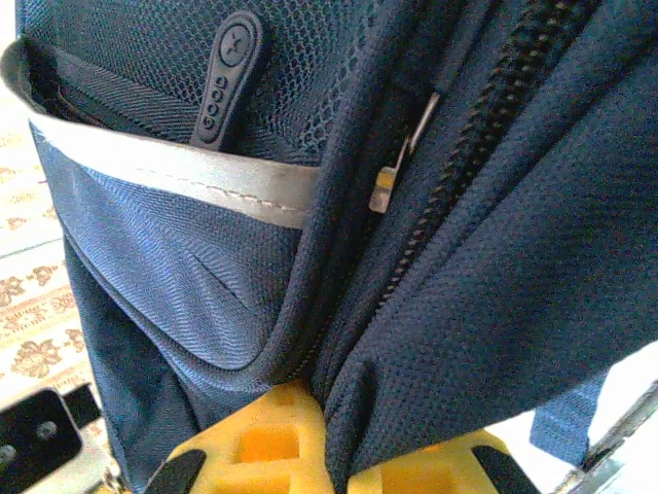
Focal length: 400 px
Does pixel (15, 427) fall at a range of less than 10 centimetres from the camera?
No

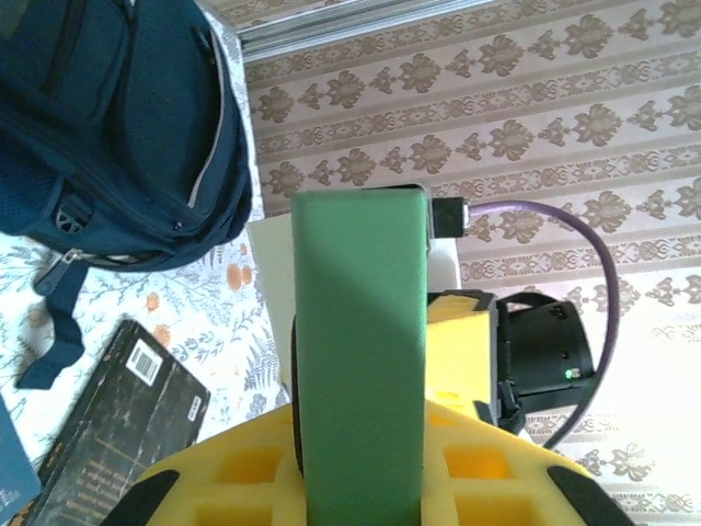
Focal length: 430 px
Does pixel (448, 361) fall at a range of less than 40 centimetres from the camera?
Yes

